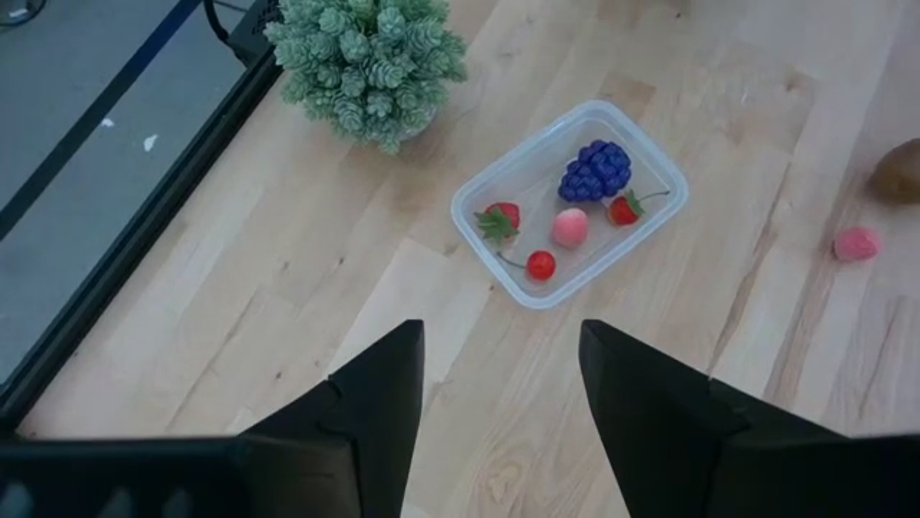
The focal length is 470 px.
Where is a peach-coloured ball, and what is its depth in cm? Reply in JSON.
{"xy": [569, 223], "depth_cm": 39.5}
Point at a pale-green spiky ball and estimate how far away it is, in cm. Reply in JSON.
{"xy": [368, 52], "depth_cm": 33.6}
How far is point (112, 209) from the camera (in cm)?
138.6
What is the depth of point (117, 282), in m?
0.42
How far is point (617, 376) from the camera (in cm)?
8.5
